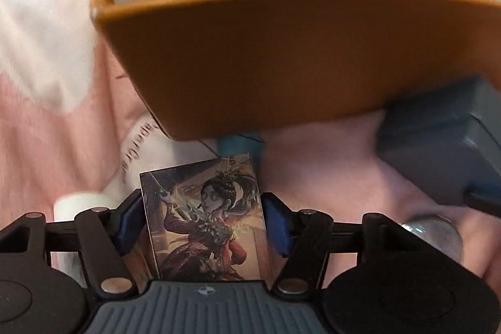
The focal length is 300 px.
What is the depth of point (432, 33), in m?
0.068
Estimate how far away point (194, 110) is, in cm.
11.0
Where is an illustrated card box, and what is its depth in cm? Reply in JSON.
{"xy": [207, 231], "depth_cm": 12.7}
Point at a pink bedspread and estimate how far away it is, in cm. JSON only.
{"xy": [8, 107], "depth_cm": 12.0}
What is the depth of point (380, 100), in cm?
13.7
